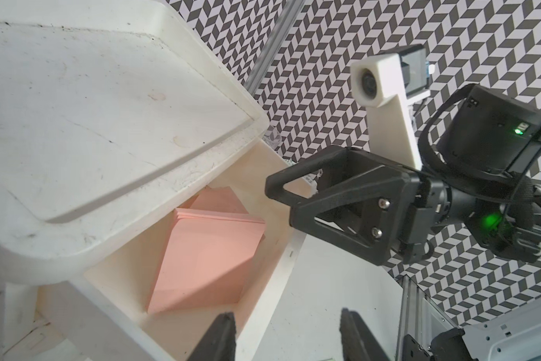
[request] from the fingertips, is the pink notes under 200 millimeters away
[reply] yes
